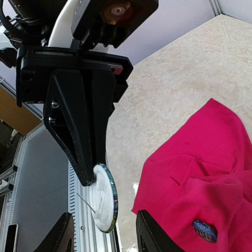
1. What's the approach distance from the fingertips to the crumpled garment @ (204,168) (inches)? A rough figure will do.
approx. 7 inches
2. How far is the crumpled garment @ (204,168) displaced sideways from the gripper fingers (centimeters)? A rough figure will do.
right: 21 centimeters
